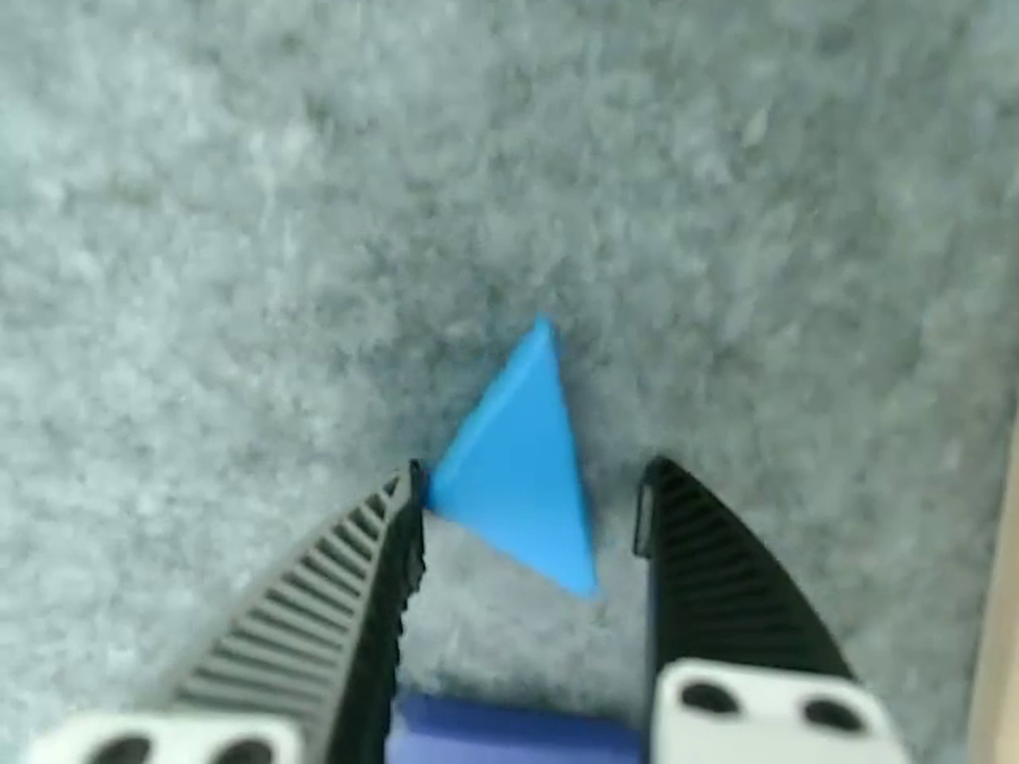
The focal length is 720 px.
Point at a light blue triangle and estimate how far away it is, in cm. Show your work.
Location: (513, 454)
Opposite edges: (428, 482), (577, 454)
Size in the image = sqrt((577 - 428)^2 + (482 - 454)^2) = 152 px
Physical size: about 2.5 cm
Depth = focal length * physical size / size in the image = 720 * 2.5 / 152 = 11.8 cm
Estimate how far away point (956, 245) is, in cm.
10.9
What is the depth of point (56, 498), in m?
0.117
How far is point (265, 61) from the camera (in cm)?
9.5
